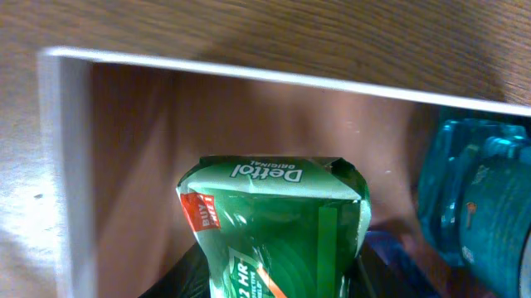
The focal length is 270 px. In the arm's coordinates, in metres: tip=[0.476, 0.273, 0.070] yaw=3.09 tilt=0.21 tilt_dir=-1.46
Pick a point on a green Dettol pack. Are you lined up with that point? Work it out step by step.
Green Dettol pack: pixel (277, 209)
Where the gripper would land: (267, 177)
Offset right in the image ~ 0.005 m
Offset up in the image ~ 0.027 m (measured parallel to the ground, though from here the point appears below the landing spot)
Image right, in the arm's axes = (cos(yaw), sin(yaw)) = (cos(3.09), sin(3.09)) = (-0.999, 0.052)
Image up, in the arm's axes = (-sin(yaw), cos(yaw)) = (-0.052, -0.999)
Move = offset right * image right + offset up * image up = 0.005 * (-0.999, 0.052) + 0.027 * (-0.052, -0.999) = (-0.006, -0.027) m
Goal = tip + move = (0.476, 0.273) + (-0.006, -0.027) = (0.470, 0.246) m
Distance to move = sqrt((-0.006)**2 + (-0.027)**2) = 0.028 m
Lined up (within 0.02 m)? 0.028 >= 0.02, so no
